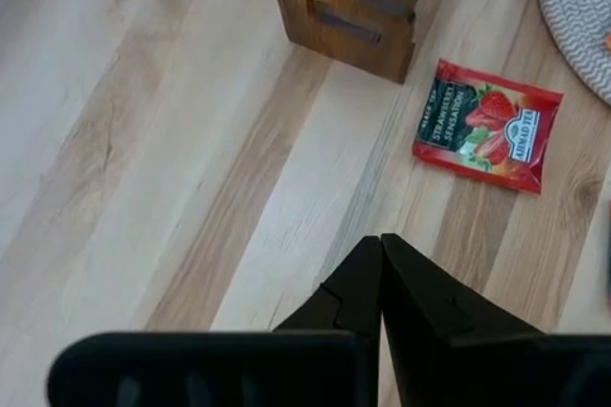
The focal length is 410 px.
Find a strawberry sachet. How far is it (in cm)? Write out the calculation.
Position in the image: (489, 115)
Edge pixels: (425, 109), (546, 144)
Span in the image = √((546 - 425)² + (144 - 109)²) = 126 px
True span ≈ 7.1 cm
Depth = focal length × true span / span in the image = 410 × 7.1 / 126 = 23.1 cm
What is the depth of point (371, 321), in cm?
6.3
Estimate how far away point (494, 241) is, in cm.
22.9
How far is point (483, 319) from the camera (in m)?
0.062
